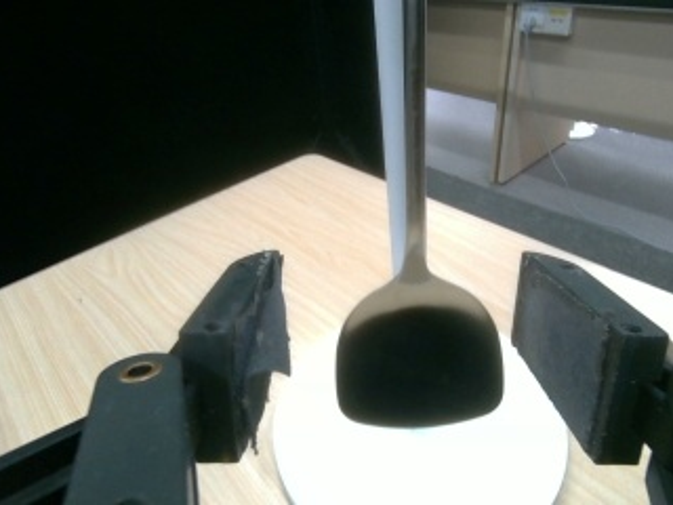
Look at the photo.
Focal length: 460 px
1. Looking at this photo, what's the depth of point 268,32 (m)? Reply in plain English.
It's about 1.19 m away.
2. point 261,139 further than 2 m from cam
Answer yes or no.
No.
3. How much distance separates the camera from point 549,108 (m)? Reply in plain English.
Depth: 1.66 m.
